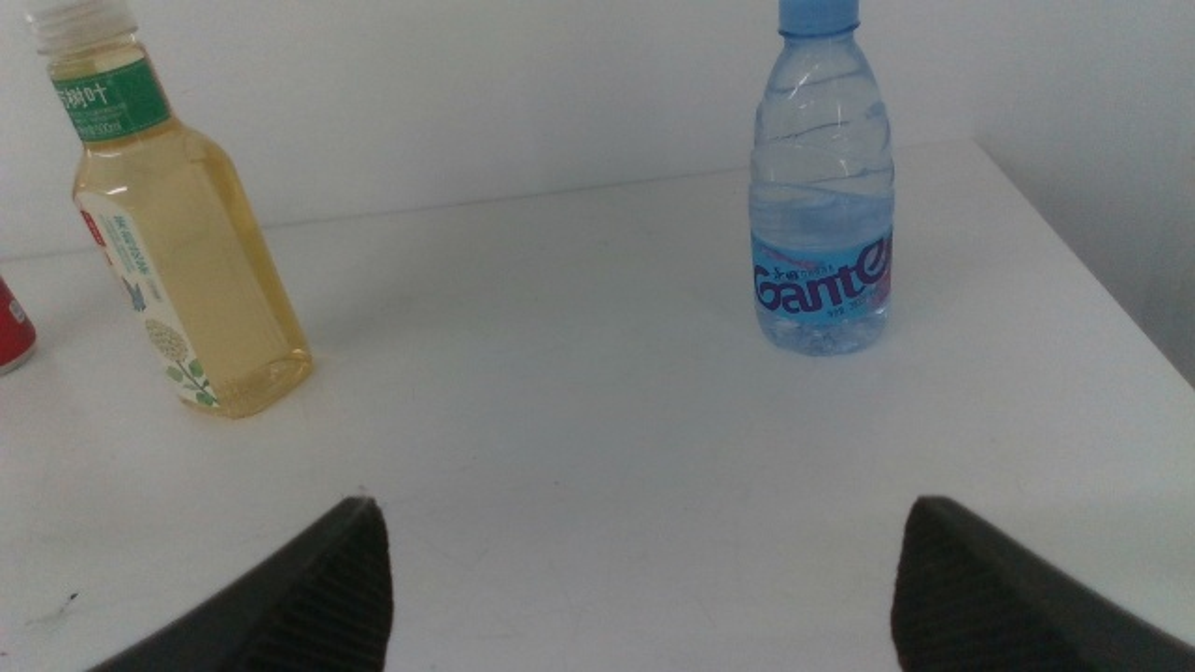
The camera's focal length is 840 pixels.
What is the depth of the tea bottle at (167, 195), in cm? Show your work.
True size ~ 7.0 cm
Endpoints: (91, 236), (230, 162)
Apparent size = sqrt((230 - 91)**2 + (236 - 162)**2) = 157 px
Depth = focal length * true size / apparent size = 840 * 7.0 / 157 = 37.5 cm
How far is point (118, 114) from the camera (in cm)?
36.4
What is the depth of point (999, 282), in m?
0.442
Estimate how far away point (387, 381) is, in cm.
44.7
